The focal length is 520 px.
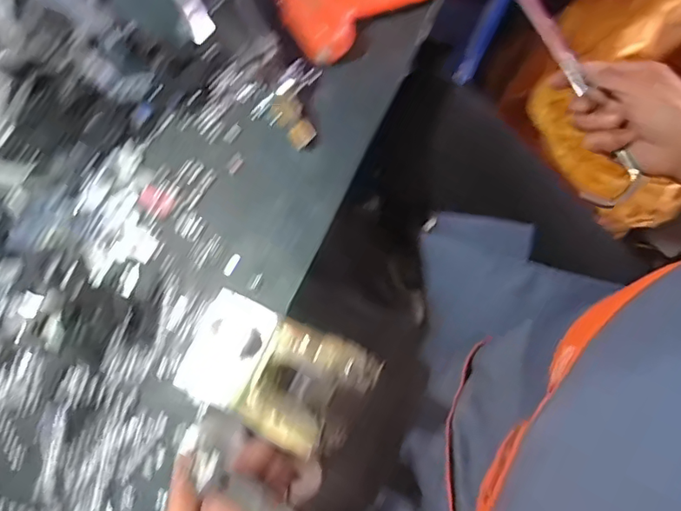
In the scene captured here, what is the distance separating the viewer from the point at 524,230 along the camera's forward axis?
50.8cm

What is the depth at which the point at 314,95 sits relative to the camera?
458 mm

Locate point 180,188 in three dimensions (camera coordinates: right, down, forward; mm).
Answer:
(-140, -59, 457)

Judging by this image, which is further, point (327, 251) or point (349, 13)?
point (327, 251)

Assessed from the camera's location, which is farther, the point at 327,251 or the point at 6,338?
the point at 327,251

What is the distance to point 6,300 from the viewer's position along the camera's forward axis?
0.43 meters

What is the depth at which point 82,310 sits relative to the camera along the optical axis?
16.62 inches

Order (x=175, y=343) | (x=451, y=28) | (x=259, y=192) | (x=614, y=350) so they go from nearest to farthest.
(x=614, y=350) → (x=175, y=343) → (x=259, y=192) → (x=451, y=28)

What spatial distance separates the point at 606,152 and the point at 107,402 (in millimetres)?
459

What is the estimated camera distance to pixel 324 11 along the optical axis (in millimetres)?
457

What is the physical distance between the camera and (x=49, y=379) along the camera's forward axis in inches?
16.07

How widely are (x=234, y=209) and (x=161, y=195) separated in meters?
0.07

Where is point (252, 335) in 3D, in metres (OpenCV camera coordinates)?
(-0.069, 0.062, 0.411)

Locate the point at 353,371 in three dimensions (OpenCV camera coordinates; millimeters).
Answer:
(10, 83, 376)

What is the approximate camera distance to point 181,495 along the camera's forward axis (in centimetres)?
26.0

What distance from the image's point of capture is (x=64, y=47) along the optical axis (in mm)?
477

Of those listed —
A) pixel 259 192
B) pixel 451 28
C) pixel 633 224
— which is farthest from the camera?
pixel 451 28

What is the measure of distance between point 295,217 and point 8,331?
0.818 feet

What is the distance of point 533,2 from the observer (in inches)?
18.42

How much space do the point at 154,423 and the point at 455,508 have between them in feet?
0.81

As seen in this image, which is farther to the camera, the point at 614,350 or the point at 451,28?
the point at 451,28

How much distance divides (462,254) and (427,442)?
7.46 inches

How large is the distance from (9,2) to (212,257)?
0.28 metres
